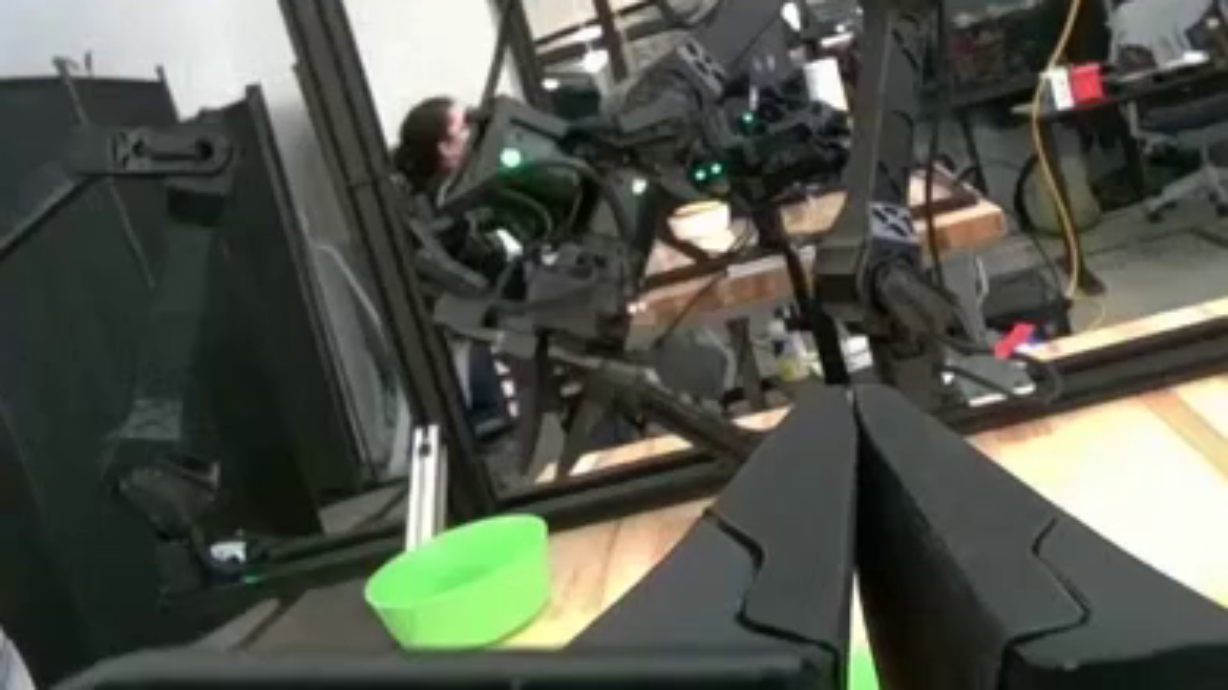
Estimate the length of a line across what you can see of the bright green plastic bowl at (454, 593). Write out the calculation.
True span ≈ 10.2 cm
Edges: (379, 618), (546, 562)
Span in pixels = √((546 - 379)² + (618 - 562)²) = 176 px
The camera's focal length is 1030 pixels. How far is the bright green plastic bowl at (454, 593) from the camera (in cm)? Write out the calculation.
Depth = focal length × true span / span in pixels = 1030 × 10.2 / 176 = 59.7 cm
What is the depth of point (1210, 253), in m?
3.75
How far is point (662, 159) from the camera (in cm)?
66.6
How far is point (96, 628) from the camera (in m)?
2.48
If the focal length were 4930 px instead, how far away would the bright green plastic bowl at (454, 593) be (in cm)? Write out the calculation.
Depth = focal length × true span / span in pixels = 4930 × 10.2 / 176 = 285.7 cm
